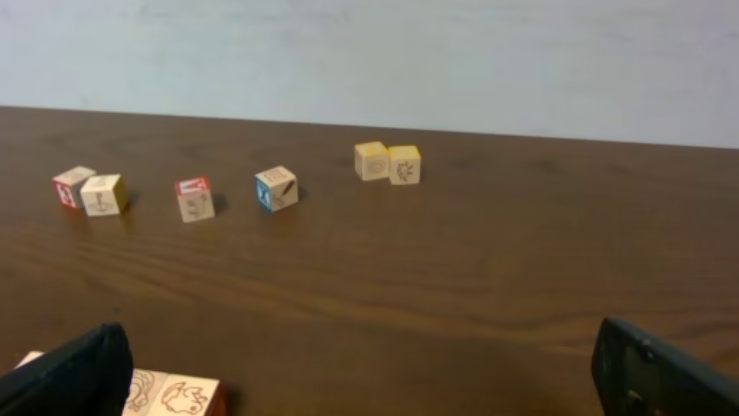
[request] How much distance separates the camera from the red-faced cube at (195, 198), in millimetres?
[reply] About 419 mm.
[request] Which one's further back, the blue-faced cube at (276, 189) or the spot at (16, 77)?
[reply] The spot at (16, 77).
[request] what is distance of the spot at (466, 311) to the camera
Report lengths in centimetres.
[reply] About 33.7 cm.
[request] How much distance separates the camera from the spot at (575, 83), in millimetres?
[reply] About 528 mm.
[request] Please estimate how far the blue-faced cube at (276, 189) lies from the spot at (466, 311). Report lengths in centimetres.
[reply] About 20.1 cm.
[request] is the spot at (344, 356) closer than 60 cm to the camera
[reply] Yes.
